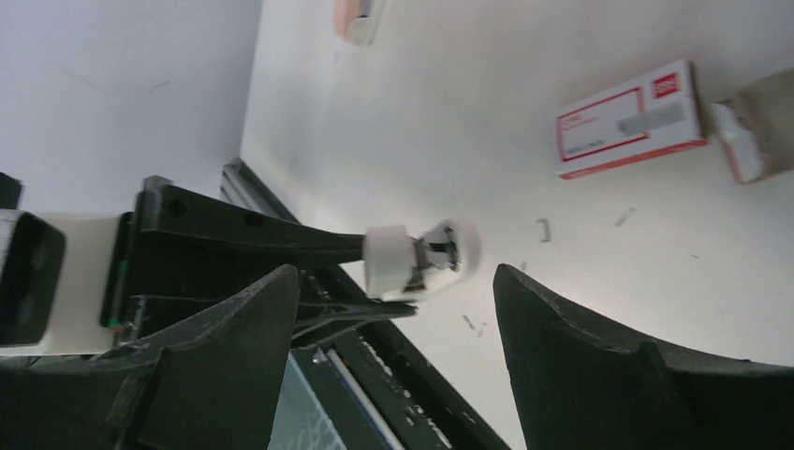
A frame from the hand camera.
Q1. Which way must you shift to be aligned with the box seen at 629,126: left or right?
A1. Right

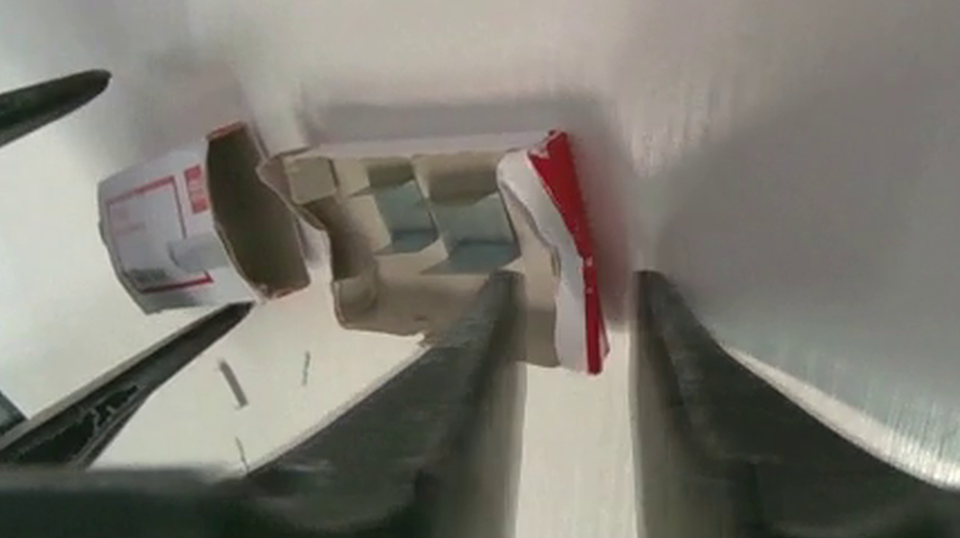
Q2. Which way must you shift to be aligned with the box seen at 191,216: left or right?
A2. Left

